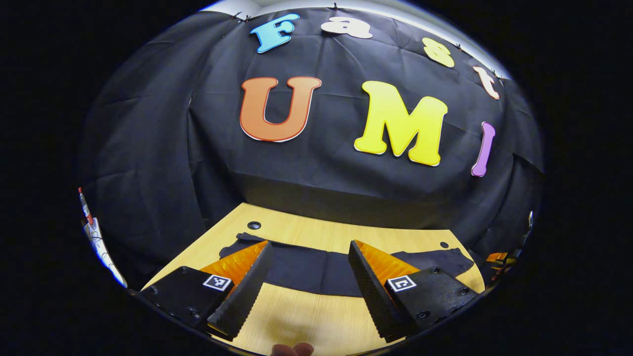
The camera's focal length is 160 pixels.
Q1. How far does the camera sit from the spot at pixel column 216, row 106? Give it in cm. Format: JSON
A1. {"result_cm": 52.4}

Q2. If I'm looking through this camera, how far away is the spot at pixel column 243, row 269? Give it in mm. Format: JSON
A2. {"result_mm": 88}

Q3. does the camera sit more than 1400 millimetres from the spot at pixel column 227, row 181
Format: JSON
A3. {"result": false}

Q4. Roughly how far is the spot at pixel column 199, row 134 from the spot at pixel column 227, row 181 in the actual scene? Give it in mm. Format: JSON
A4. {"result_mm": 299}

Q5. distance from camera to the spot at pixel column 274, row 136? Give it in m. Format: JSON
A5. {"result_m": 0.555}

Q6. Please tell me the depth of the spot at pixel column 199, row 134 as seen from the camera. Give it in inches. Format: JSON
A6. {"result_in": 22.4}

